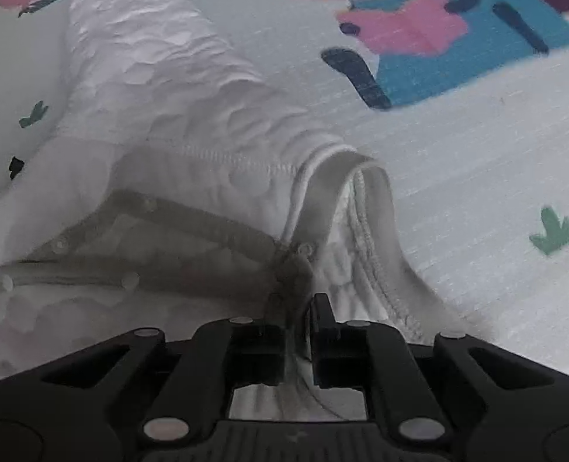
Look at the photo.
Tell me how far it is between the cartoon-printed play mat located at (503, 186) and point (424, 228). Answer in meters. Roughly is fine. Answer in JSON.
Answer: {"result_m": 0.05}
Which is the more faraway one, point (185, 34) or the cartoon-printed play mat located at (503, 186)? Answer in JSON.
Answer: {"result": "point (185, 34)"}
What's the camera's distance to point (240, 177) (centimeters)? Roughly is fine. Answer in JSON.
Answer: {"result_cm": 20}
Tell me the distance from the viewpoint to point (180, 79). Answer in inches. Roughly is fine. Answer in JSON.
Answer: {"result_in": 9}
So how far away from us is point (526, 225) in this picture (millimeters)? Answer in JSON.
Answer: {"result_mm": 186}
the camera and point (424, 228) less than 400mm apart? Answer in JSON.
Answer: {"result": true}
